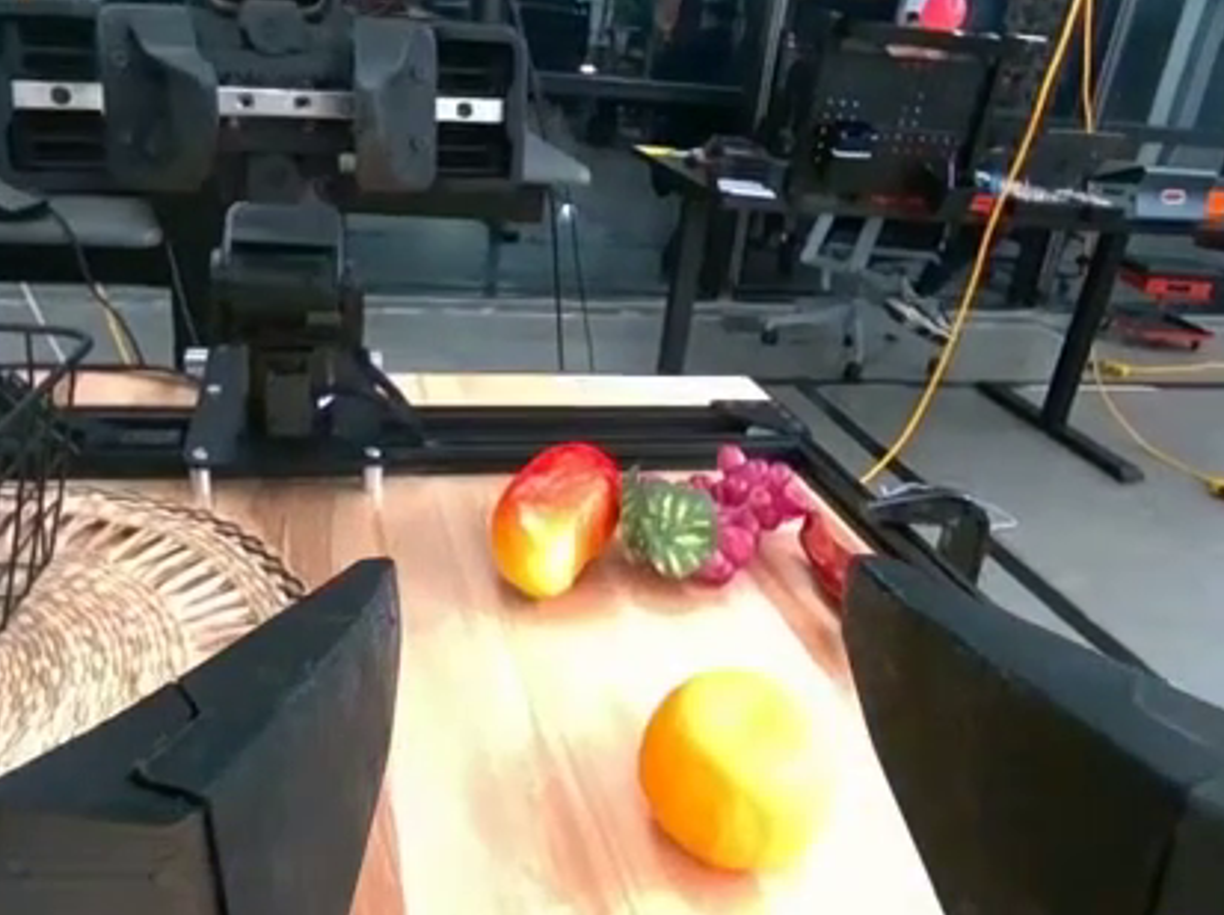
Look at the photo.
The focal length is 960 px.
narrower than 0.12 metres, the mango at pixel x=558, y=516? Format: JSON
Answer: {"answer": true}
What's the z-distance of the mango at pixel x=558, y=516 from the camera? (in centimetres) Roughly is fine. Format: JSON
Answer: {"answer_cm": 52}
